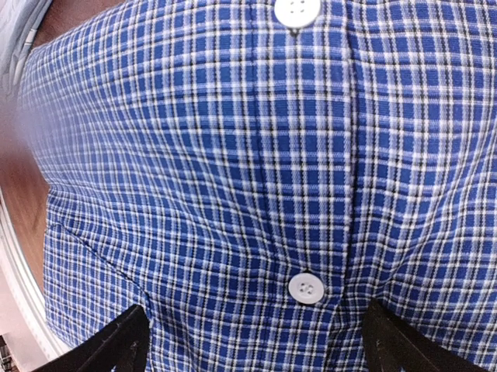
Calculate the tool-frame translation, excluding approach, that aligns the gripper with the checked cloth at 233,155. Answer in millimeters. Left by 8 millimeters / up by 62 millimeters
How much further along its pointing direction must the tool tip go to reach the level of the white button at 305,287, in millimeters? Approx. 9 millimeters
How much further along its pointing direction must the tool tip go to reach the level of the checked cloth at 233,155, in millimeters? Approx. 18 millimeters
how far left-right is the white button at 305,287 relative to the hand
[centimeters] Right by 1.9 centimeters
